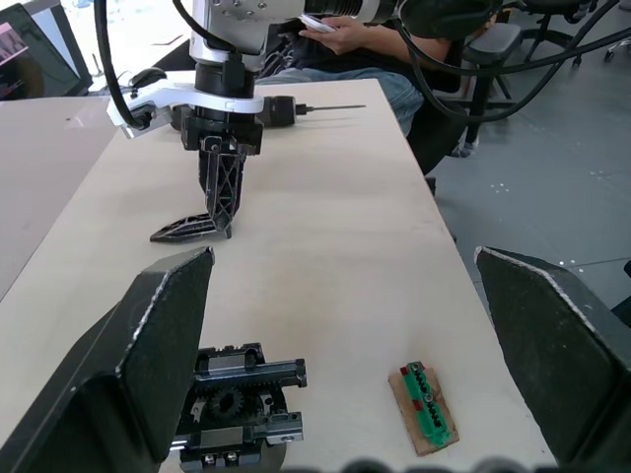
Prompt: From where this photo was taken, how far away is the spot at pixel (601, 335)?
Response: ~6.0 cm

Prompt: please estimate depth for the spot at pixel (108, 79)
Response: ~25.0 cm

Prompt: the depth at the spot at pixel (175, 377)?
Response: ~7.4 cm

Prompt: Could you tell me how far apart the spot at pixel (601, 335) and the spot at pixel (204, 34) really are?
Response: ~30.2 cm

